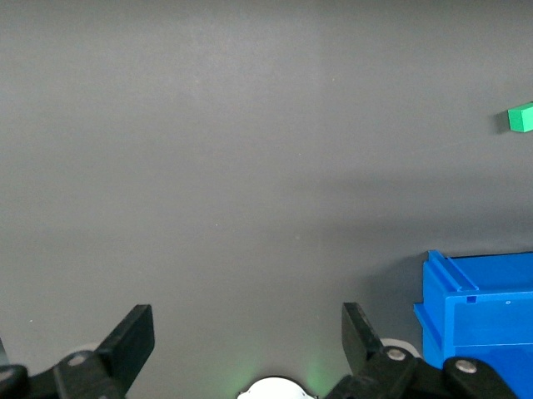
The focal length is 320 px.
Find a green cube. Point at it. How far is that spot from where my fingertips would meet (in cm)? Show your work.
Where the fingertips would meet: pixel (248, 324), depth ≈ 16.4 cm
Green cube: pixel (520, 115), depth ≈ 49.4 cm
Forward = object depth − fingertip depth = 49.4 − 16.4 = 33.0 cm
Right of the fingertips ≈ 39.9 cm
Down from the fingertips ≈ -19.7 cm
Distance = √(forward² + right² + down²) = √(33.0² + 39.9² + (-19.7)²) = 55.4 cm
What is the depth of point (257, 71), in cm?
54.1
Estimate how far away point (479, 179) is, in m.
0.56
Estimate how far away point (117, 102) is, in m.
0.58
